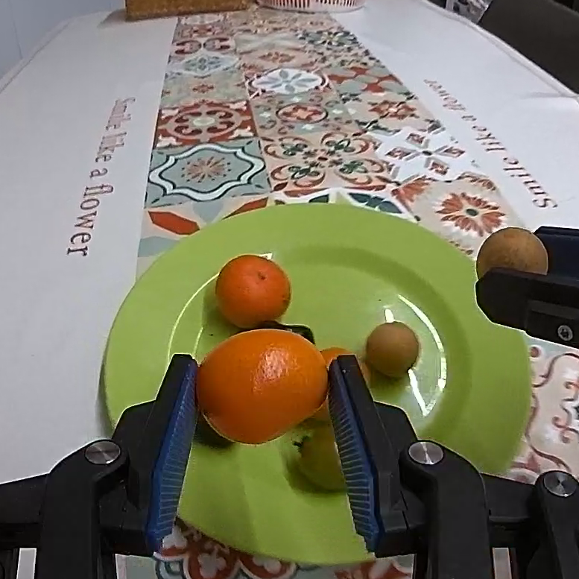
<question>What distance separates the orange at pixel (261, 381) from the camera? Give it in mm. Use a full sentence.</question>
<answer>In this image, the depth of the orange at pixel (261, 381) is roughly 101 millimeters.</answer>
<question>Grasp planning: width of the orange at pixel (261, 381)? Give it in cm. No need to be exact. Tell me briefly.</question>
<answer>Width-wise, the orange at pixel (261, 381) comes in at 3 centimeters.</answer>
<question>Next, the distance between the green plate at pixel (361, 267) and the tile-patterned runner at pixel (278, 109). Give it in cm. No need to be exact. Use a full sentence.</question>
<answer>The straight-line distance between the green plate at pixel (361, 267) and the tile-patterned runner at pixel (278, 109) is 25 centimeters.</answer>
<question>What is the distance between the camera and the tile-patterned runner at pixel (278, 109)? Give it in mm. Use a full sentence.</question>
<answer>The tile-patterned runner at pixel (278, 109) appears at a camera distance of 462 millimeters.</answer>
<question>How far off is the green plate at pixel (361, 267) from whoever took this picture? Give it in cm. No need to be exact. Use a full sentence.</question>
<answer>The camera sees the green plate at pixel (361, 267) at a depth of 28 centimeters.</answer>
